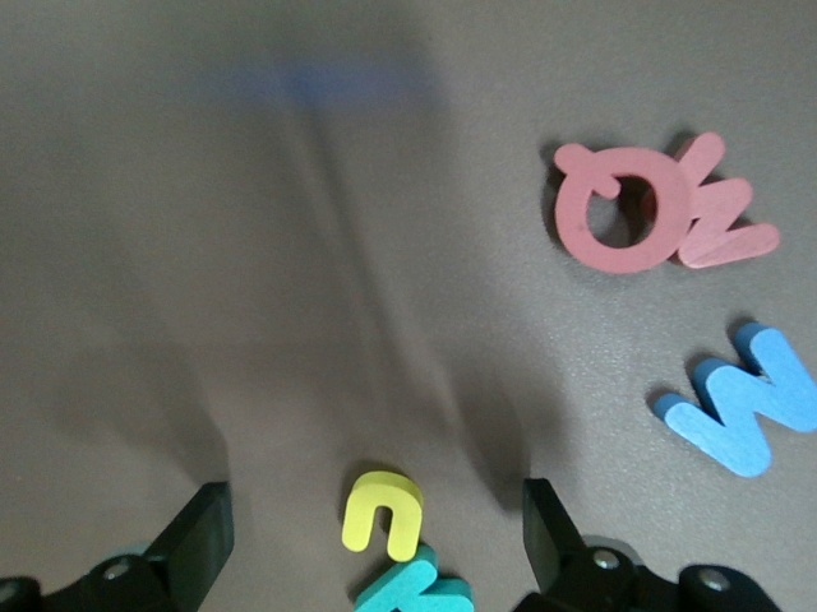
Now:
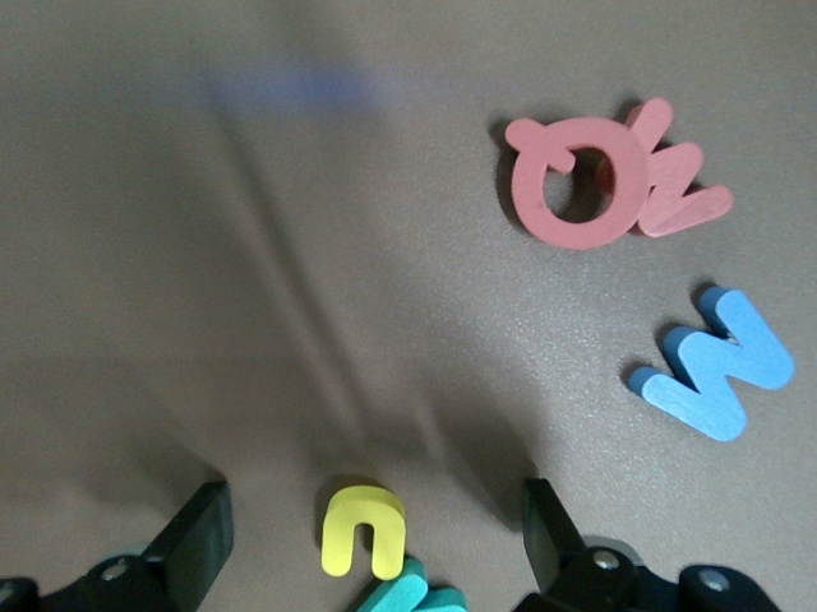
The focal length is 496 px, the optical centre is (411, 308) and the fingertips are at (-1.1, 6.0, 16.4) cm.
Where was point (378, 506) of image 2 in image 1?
[399, 492]
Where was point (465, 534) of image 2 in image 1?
[478, 530]
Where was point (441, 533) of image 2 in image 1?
[455, 526]
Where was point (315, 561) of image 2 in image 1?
[336, 535]
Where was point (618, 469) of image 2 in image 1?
[634, 490]
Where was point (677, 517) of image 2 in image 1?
[690, 544]
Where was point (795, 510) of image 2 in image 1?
out of view
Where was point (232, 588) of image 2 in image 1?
[260, 550]
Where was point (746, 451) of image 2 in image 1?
[769, 490]
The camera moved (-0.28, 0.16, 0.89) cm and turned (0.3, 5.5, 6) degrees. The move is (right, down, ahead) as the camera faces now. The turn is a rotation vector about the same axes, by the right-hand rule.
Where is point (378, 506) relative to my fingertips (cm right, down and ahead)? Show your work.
Same point in image 1: (399, 492)
Lens distortion: small
Without the rotation = (399, 492) rotated by (-0.3, -5.5, -6) degrees = (371, 499)
Parallax in x = 371 − 378 = -7 px, too small to triangulate
Depth by eye ≈ 13.7 cm
Right of the camera = (x − centre x) × depth / focal length = (378 − 411) × 13.7 / 496 = -0.9 cm
Down from the camera = (y − centre y) × depth / focal length = (506 − 308) × 13.7 / 496 = 5.5 cm
From the fingertips = (right, down, depth) − fingertips = (-0.9, 5.5, 13.7) − (-1.1, 6.0, 16.4) = (0.2, -0.5, -2.7) cm
Between the fingers? maybe
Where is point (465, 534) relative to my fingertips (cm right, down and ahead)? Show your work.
Same point in image 1: (478, 530)
Lens distortion: small
Without the rotation = (478, 530) rotated by (-0.3, -5.5, -6) degrees = (453, 525)
Parallax in x = 453 − 465 = -12 px
Pixels from centre = 453 − 411 = 42 px
Depth = (focal length × move right − pixels from centre × move ahead) / parallax = (496 × (-0.28) − 42 × 0.89) / (-12) = (-138.88 − 37.38) / (-12) = -176.26 / (-12) = 14.7 cm
Right of the camera = (x − centre x) × depth / focal length = (465 − 411) × 14.7 / 496 = 1.6 cm
Down from the camera = (y − centre y) × depth / focal length = (534 − 308) × 14.7 / 496 = 6.7 cm
From the fingertips = (right, down, depth) − fingertips = (1.6, 6.7, 14.7) − (-1.1, 6.0, 16.4) = (2.7, 0.7, -1.7) cm
Between the fingers? maybe
